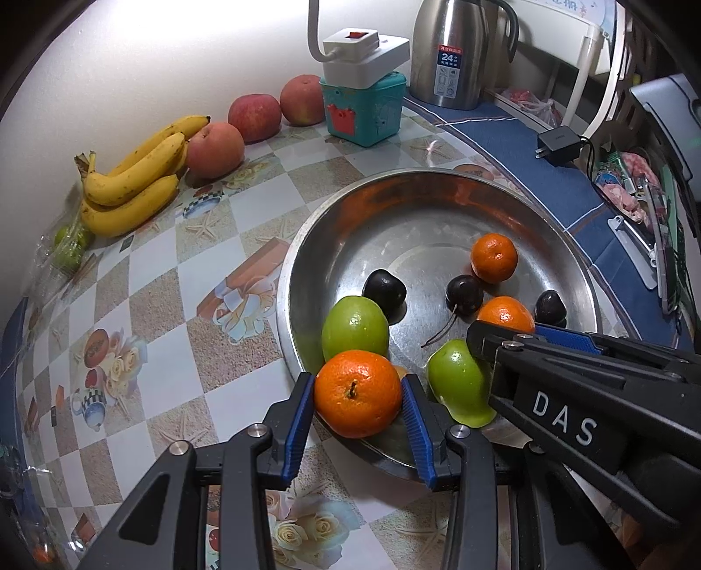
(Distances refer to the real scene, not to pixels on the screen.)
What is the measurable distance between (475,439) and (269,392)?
133mm

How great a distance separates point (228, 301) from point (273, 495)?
143 millimetres

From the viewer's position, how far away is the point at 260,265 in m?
0.205

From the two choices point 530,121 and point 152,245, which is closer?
point 152,245

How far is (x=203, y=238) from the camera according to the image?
219 millimetres

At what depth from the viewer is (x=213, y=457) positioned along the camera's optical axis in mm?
65

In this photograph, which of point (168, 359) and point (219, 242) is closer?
point (168, 359)

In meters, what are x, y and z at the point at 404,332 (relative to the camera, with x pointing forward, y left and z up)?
(0.178, -0.033, -0.016)

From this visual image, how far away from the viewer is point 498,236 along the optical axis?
172mm

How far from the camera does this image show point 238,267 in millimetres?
204

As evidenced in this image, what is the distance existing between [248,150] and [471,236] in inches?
11.52

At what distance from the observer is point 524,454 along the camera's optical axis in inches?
2.40

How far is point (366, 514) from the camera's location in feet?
0.421

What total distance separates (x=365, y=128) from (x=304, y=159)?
7.7cm

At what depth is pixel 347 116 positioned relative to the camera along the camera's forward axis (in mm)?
241

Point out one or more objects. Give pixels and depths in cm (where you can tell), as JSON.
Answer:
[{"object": "orange", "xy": [358, 393], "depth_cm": 10.2}, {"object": "steel kettle", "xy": [451, 53]}, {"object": "teal box", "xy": [364, 110], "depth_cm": 22.5}, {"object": "bananas", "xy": [132, 184]}, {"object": "white power strip", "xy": [366, 57]}]

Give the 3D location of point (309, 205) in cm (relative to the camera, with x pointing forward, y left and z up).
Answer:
(22.9, 4.1, 9.3)

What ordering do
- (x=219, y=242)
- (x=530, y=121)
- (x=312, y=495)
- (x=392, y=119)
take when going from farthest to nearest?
(x=530, y=121) > (x=392, y=119) > (x=219, y=242) > (x=312, y=495)
